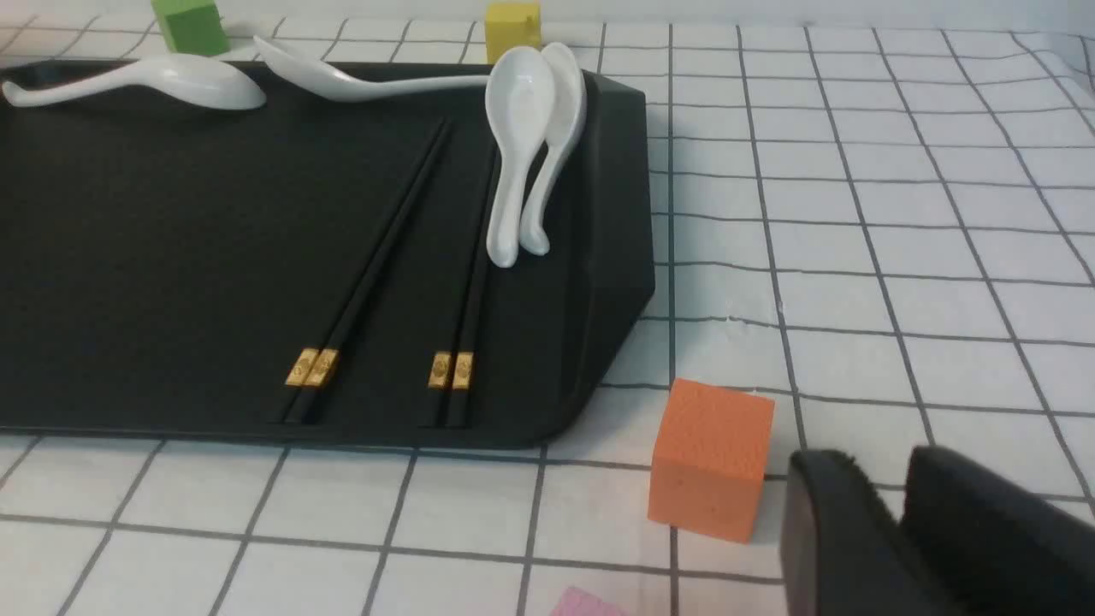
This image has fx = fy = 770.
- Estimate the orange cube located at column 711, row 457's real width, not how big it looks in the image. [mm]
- Approximately 35mm.
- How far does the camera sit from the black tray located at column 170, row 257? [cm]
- Approximately 37.9cm.
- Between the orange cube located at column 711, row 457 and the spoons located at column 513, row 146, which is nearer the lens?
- The orange cube.
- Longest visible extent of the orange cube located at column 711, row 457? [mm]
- Approximately 49mm.
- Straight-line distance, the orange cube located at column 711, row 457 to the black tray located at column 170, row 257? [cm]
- Approximately 28.4cm.
